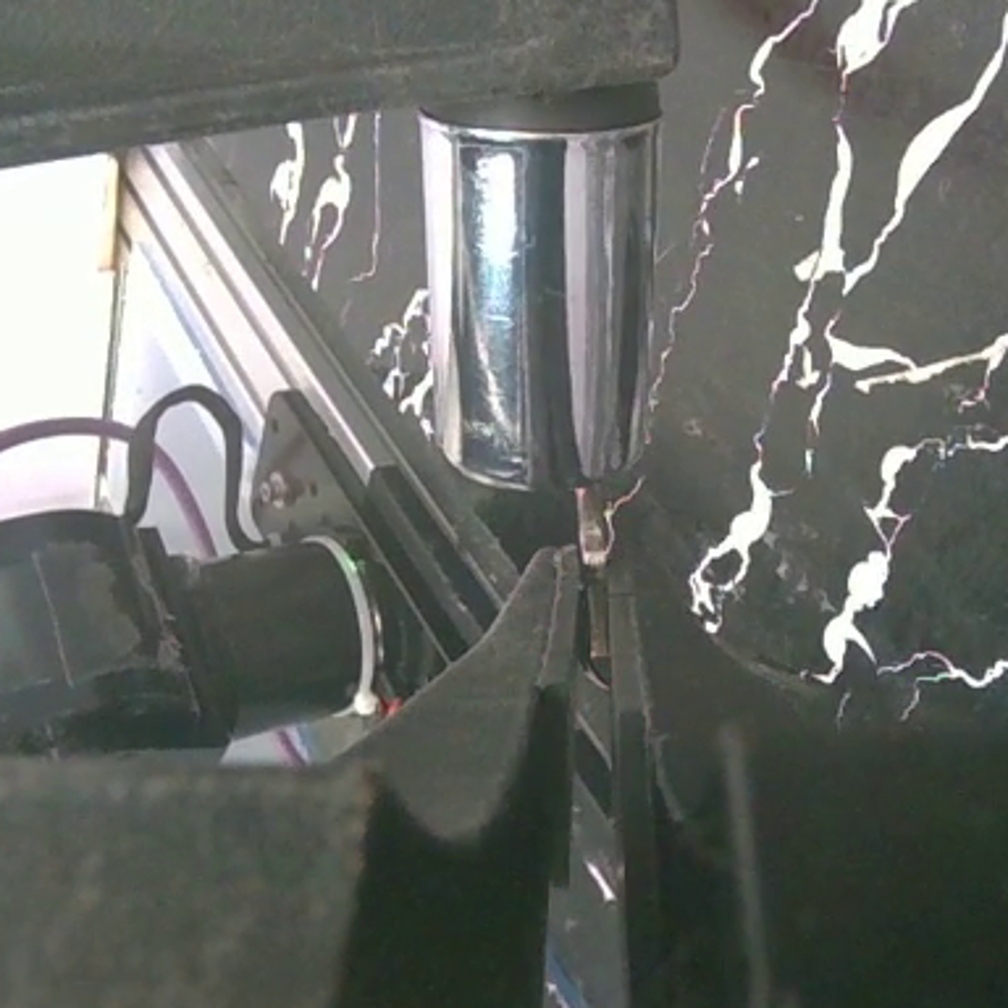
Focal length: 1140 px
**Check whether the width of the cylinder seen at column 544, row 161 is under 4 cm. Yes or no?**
yes

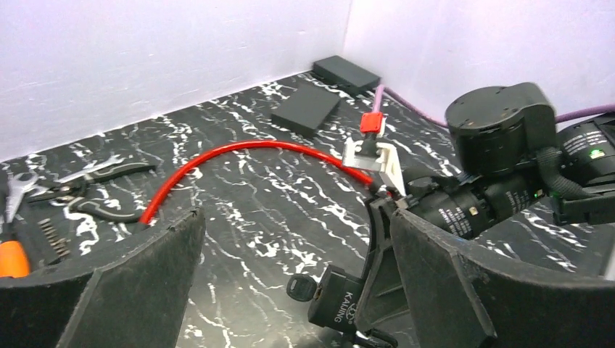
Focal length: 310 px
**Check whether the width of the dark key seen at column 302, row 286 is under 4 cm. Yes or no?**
yes

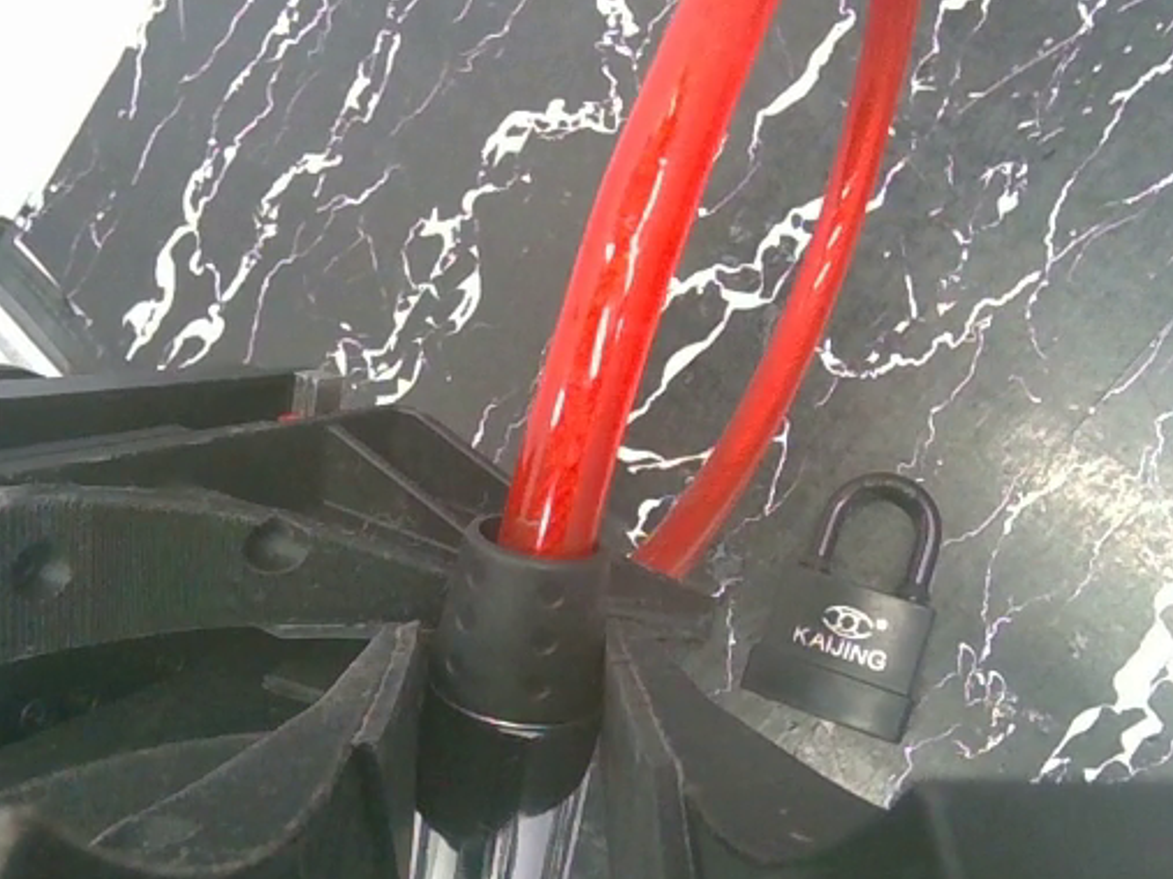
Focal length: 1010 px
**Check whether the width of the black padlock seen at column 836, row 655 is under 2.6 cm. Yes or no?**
no

